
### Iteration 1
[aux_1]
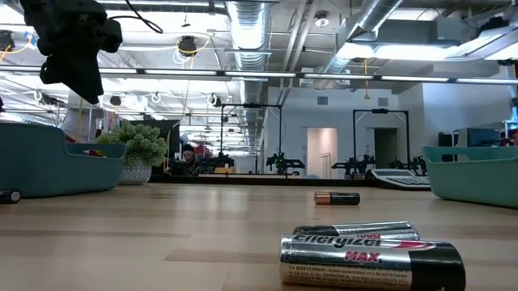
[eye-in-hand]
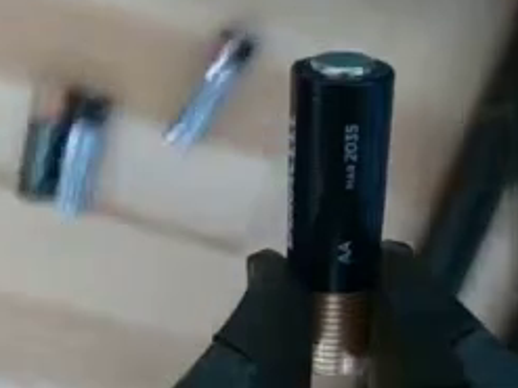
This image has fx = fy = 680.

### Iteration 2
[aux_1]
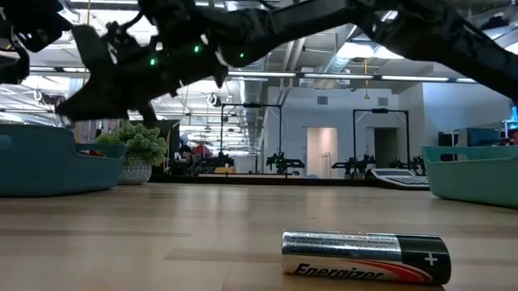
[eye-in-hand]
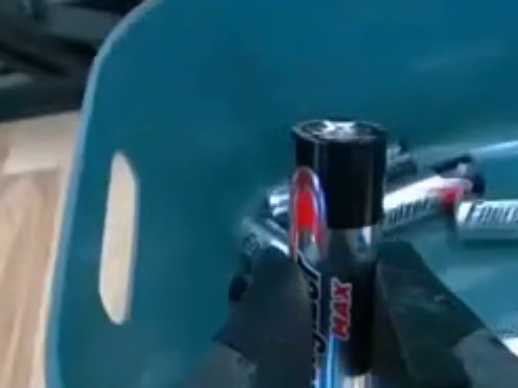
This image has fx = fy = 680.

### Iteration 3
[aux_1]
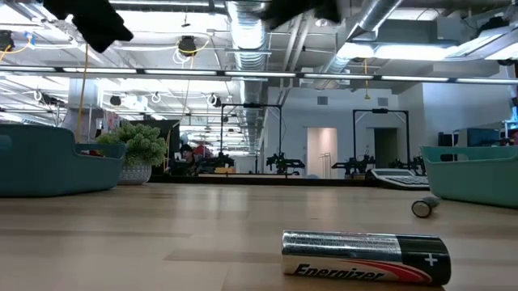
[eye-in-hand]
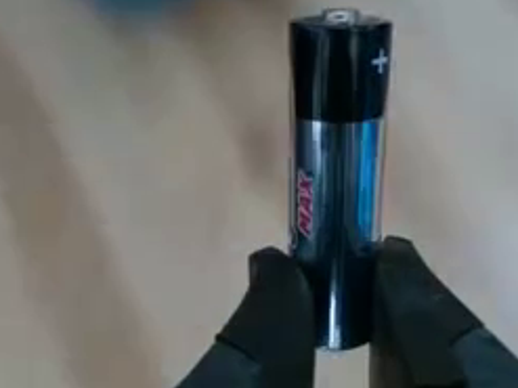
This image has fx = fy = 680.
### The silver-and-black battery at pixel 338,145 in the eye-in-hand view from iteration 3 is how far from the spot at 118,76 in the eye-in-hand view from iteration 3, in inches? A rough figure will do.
about 13 inches

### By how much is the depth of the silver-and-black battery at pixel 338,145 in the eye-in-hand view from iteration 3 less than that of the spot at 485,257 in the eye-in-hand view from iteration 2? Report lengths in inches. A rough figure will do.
5 inches

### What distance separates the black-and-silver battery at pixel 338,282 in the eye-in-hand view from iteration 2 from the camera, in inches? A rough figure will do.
about 4 inches

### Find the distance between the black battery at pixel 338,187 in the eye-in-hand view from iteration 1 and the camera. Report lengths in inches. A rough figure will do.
about 4 inches

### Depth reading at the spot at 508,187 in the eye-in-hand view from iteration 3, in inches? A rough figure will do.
about 13 inches

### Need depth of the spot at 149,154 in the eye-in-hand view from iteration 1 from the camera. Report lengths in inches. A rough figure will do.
about 11 inches

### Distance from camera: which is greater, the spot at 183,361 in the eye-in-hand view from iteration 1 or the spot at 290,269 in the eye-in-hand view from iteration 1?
the spot at 183,361 in the eye-in-hand view from iteration 1

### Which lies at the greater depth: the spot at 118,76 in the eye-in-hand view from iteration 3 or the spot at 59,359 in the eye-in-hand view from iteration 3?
the spot at 118,76 in the eye-in-hand view from iteration 3

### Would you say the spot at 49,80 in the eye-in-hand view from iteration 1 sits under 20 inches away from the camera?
yes

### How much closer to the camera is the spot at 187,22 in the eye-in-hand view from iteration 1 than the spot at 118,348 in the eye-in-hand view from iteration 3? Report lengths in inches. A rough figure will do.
3 inches

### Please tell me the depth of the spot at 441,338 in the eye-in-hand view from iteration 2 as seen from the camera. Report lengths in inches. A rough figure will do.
about 3 inches

